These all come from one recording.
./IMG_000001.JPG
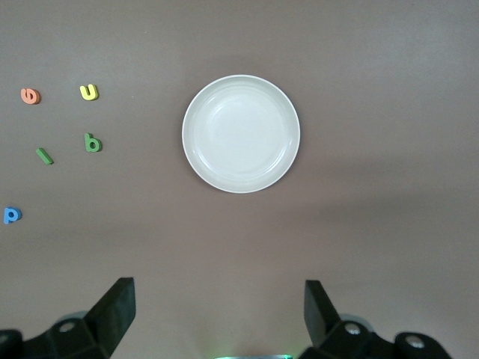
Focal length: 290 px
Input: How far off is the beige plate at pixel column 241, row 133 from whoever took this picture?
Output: Around 507 millimetres.
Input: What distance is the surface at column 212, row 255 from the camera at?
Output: About 570 millimetres from the camera.
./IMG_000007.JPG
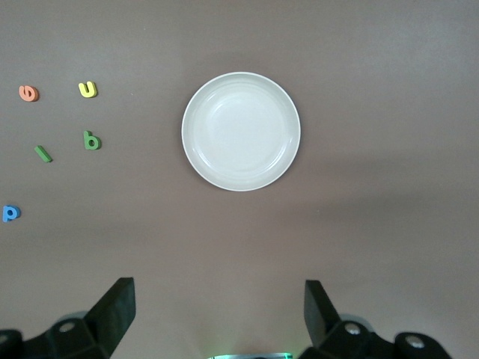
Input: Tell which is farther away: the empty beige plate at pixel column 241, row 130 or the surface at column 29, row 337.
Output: The surface at column 29, row 337 is deeper.
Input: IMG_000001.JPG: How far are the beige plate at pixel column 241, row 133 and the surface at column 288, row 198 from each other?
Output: About 147 millimetres.
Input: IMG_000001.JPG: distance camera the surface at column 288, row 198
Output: 540 millimetres.
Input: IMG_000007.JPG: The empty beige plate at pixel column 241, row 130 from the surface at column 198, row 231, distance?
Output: My estimate is 208 millimetres.
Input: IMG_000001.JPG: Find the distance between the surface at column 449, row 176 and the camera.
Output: Estimated at 529 millimetres.
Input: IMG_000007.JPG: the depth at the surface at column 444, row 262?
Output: Approximately 573 millimetres.
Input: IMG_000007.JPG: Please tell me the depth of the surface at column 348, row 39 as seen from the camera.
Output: That's 469 millimetres.
